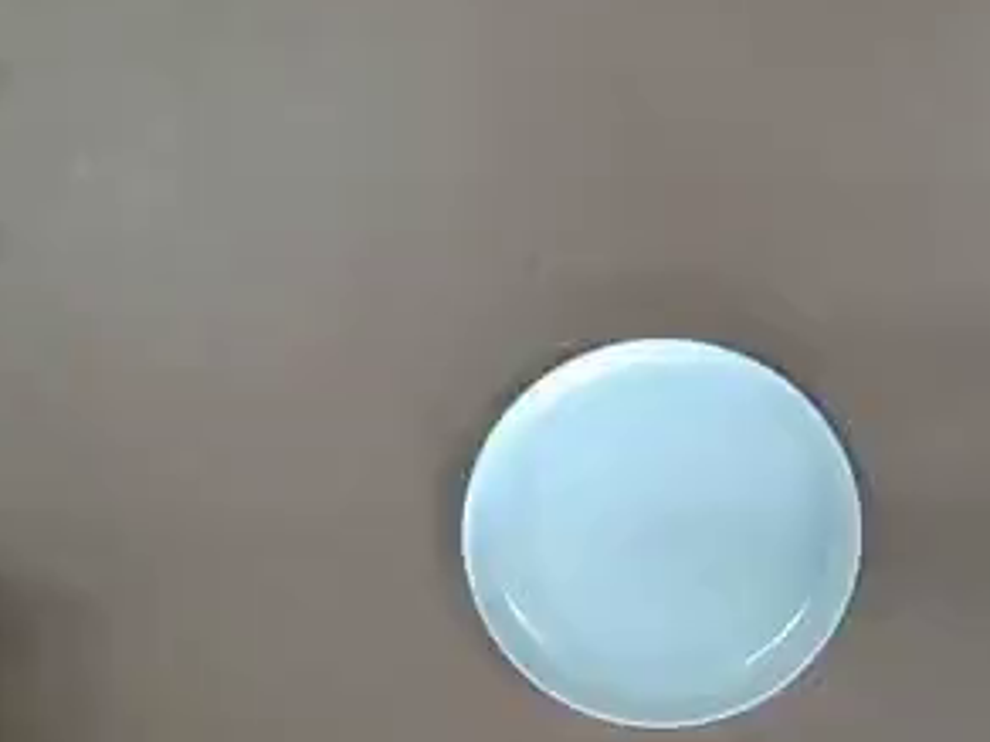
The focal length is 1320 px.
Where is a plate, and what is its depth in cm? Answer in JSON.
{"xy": [666, 520], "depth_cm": 62.0}
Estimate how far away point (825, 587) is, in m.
0.62
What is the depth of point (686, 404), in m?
0.61
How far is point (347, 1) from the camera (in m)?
0.60
